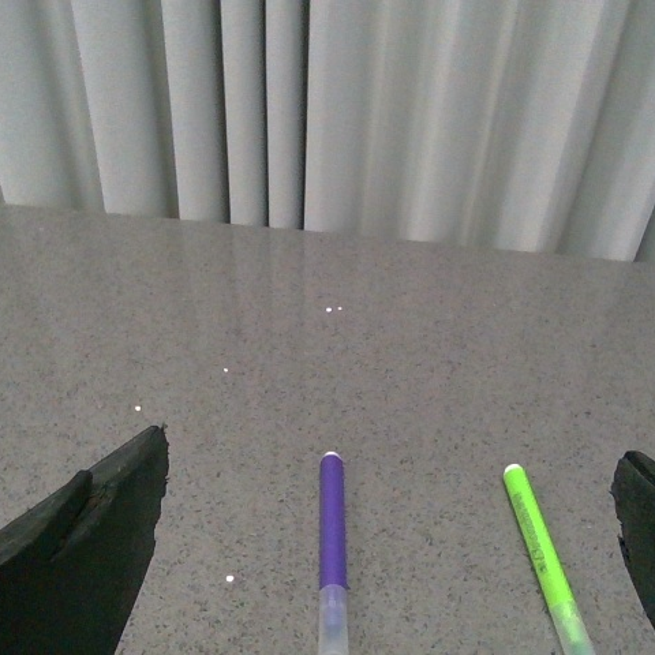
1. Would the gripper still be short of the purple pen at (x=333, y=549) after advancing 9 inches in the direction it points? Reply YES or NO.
NO
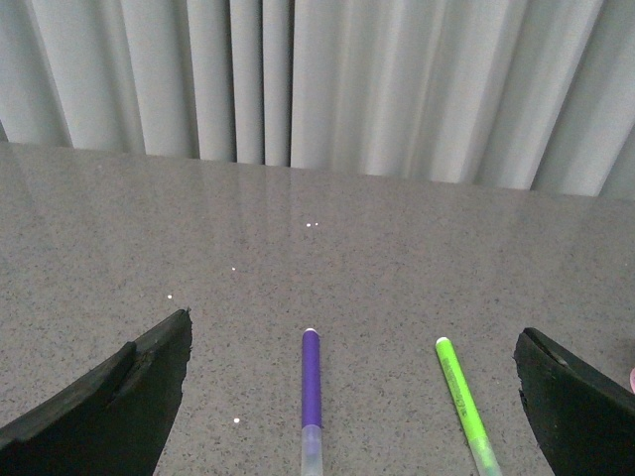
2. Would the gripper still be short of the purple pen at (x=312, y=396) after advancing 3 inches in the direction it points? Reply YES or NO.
YES
